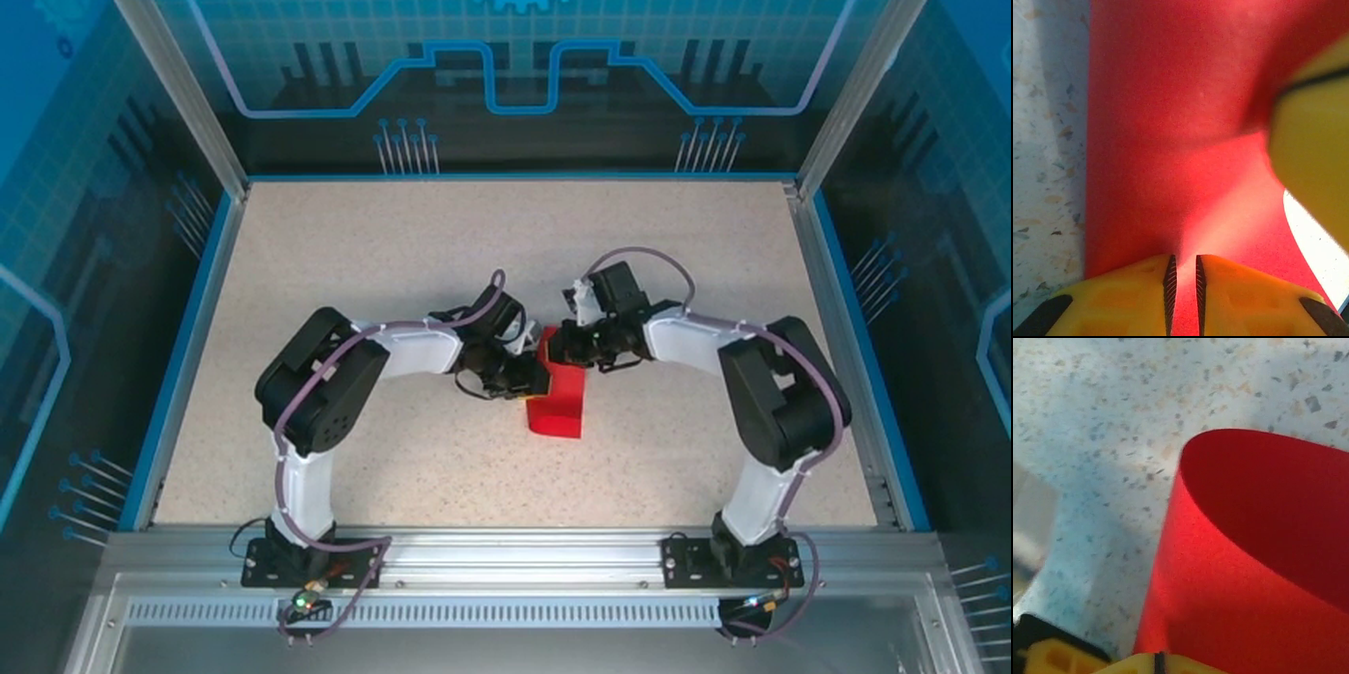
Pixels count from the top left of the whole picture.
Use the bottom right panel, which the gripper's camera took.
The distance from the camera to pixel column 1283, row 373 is 4 inches.
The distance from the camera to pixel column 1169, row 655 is 3 inches.
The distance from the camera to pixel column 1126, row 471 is 6 inches.
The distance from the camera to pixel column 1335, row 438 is 4 inches.
